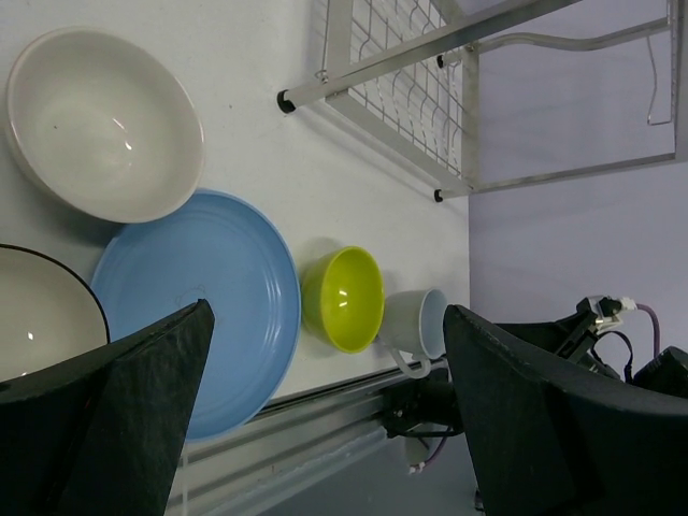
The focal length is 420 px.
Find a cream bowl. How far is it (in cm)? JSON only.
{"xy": [105, 133], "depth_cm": 30.5}
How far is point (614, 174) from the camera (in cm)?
76.5
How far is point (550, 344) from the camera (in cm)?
49.3
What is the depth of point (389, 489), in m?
0.587
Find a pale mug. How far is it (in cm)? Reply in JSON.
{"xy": [412, 328], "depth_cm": 48.5}
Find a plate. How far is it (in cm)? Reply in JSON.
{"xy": [216, 249], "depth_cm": 37.2}
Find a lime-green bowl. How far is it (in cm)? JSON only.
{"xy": [342, 289], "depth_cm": 48.9}
